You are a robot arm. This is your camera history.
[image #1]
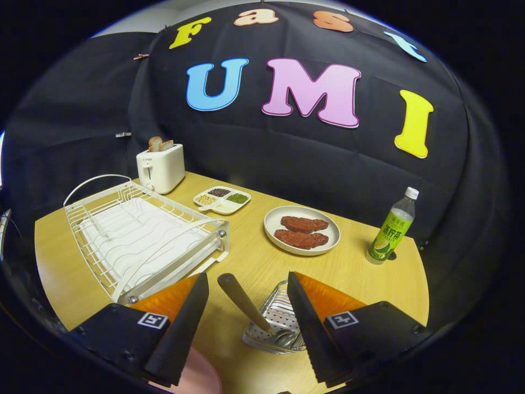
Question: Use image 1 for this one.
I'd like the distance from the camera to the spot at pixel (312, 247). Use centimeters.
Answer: 36.8 centimeters

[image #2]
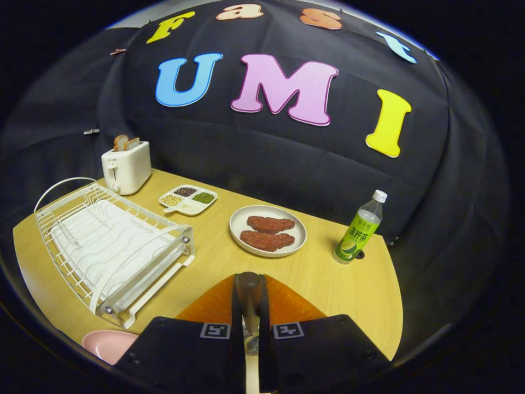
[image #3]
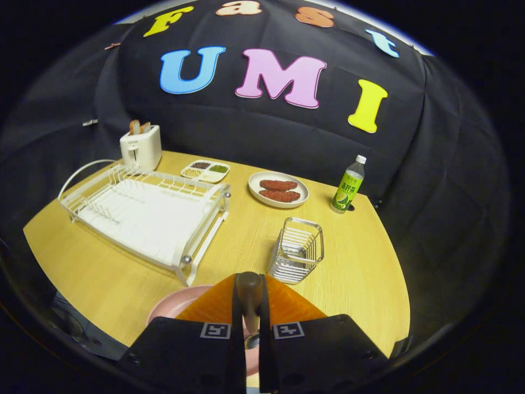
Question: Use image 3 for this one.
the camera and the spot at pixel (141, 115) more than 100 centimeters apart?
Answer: no

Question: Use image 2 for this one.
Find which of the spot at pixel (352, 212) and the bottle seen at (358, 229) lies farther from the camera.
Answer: the spot at pixel (352, 212)

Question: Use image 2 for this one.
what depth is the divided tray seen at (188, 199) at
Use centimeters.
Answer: 48.0 centimeters

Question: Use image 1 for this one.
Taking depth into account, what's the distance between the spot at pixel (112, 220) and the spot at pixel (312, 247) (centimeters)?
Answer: 52.1 centimeters

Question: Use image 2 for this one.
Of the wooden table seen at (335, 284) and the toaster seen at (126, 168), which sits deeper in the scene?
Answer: the toaster

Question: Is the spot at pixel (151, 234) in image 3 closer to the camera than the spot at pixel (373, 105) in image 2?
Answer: yes

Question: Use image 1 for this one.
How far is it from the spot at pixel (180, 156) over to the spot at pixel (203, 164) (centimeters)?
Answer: 14.7 centimeters

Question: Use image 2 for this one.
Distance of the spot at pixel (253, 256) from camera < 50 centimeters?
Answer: yes

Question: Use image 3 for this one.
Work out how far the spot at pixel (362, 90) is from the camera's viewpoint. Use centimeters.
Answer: 54.1 centimeters

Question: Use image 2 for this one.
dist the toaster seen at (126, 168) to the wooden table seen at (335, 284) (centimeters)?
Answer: 64.4 centimeters

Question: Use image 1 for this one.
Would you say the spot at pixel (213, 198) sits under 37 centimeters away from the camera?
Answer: no

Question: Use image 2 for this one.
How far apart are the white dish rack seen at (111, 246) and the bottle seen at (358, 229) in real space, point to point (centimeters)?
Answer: 53.4 centimeters

